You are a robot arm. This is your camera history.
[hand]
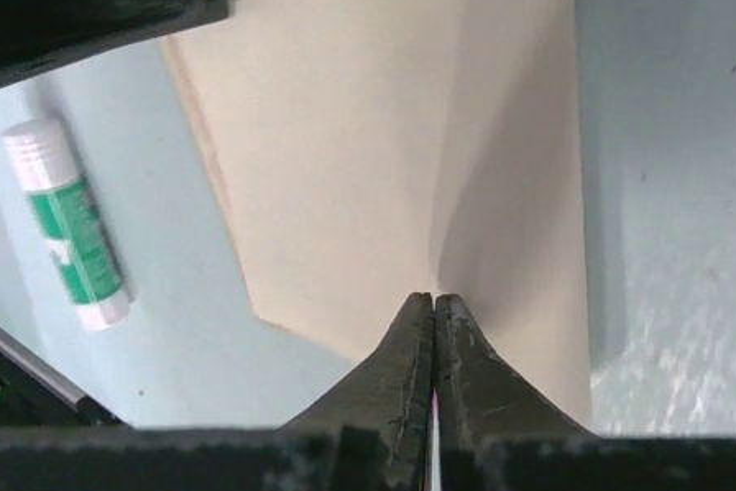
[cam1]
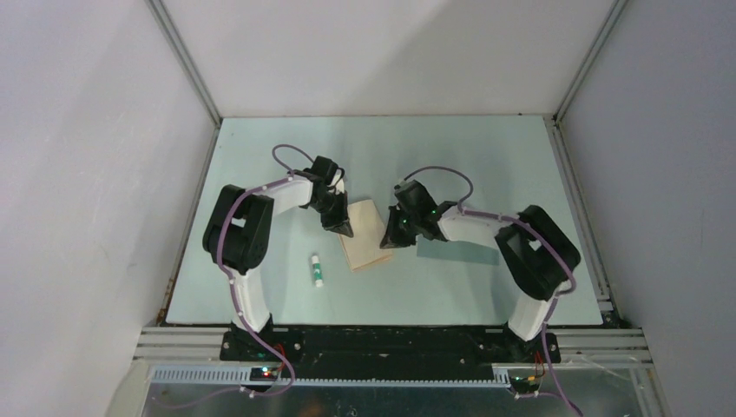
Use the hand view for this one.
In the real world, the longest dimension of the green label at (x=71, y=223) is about 5 cm.
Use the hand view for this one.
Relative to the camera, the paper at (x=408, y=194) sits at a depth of 17 cm.
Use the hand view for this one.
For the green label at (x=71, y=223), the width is 2 cm.
